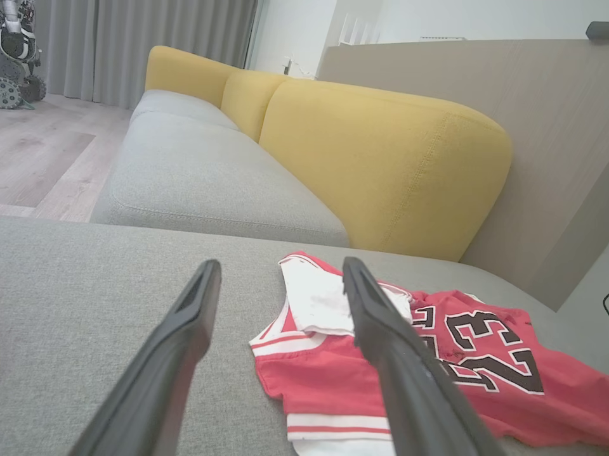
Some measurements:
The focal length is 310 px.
Measured from the camera, is pixel x=318, y=164 farther than the yellow backrest at x=380, y=164? Answer in JSON.
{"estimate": true}
Am I right that pixel x=314, y=149 is closer to the camera than pixel x=80, y=141, or not? Answer in JSON.
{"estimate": true}
I need the depth offset of pixel x=484, y=32 relative to pixel x=164, y=185, please. Measure in centimetres. Answer in JSON.
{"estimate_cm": 62.7}
Can you tell if pixel x=436, y=260 is closer to the camera than pixel x=283, y=265? Answer in JSON.
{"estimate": false}
Now find how far the yellow backrest at x=380, y=164 is from pixel x=484, y=32. Measure in centimetres. Answer in JSON.
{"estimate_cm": 89.5}
So how far is pixel x=80, y=141 from pixel x=314, y=149 (centimetres)? Answer in JSON.
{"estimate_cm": 155.6}
Please compute the straight-line distance between pixel x=436, y=260 and pixel x=283, y=265. Measure in centimetres. Answer in JSON.
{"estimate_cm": 44.6}
